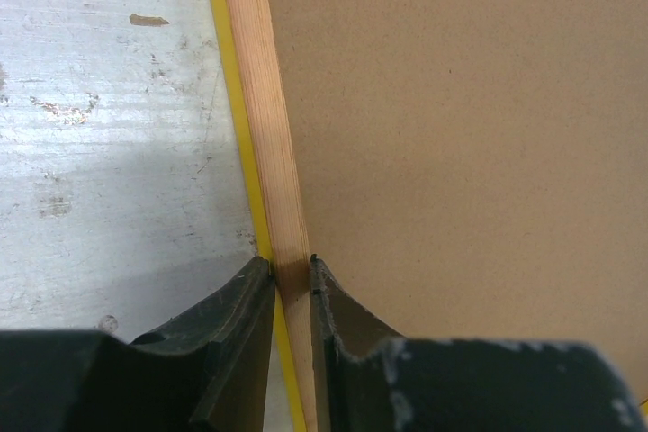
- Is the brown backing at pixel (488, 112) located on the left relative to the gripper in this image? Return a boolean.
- False
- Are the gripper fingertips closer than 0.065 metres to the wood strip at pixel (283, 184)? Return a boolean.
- True
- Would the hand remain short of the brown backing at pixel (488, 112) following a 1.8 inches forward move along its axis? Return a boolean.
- True
